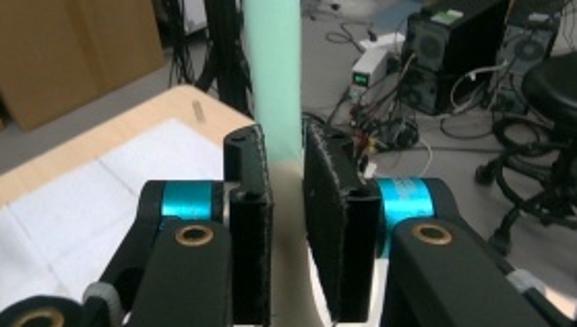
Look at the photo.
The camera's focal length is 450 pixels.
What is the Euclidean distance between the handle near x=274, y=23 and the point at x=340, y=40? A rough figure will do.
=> roughly 219 centimeters
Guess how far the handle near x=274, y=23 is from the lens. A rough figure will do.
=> roughly 13 centimeters
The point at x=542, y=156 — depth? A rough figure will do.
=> roughly 153 centimeters
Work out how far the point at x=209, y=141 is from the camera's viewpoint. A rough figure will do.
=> roughly 63 centimeters
